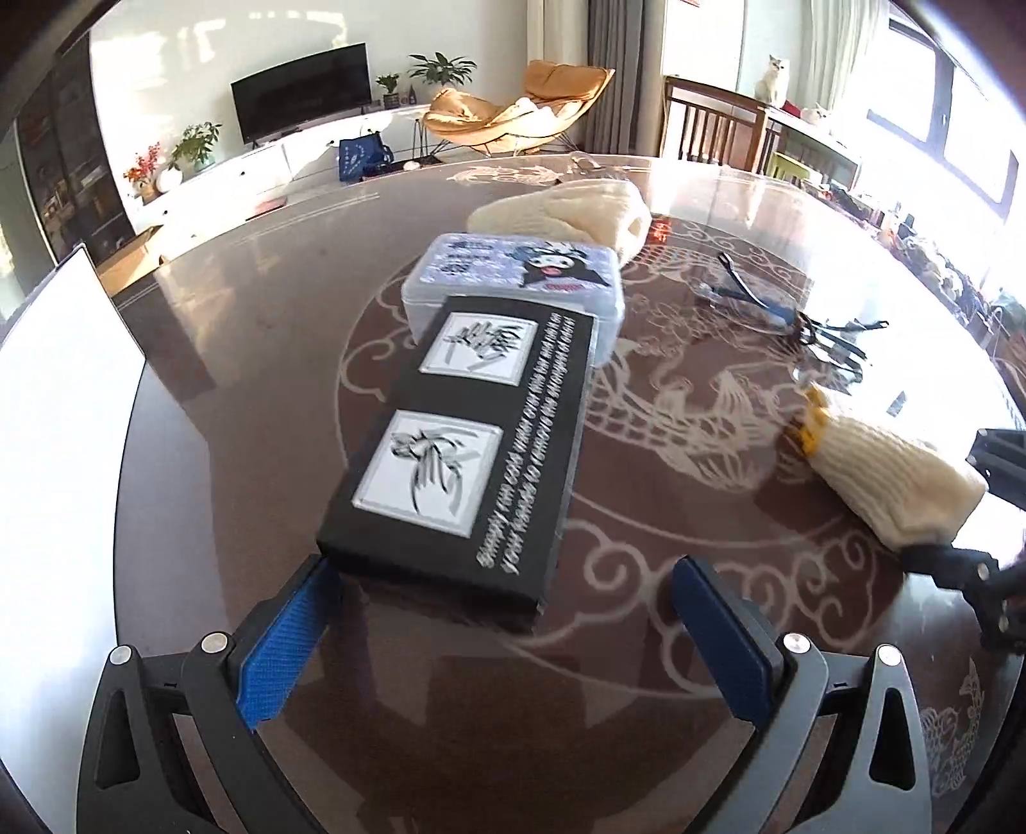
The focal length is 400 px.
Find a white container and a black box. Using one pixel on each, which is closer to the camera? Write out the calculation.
White container: pixel (578, 276), depth ~ 16.2 cm
Black box: pixel (450, 502), depth ~ 9.9 cm
Depths: 9.9 < 16.2
Answer: black box
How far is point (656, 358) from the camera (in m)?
0.18
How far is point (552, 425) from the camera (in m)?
0.11
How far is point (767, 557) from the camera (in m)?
0.12
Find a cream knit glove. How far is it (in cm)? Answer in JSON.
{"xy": [607, 212], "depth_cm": 17.8}
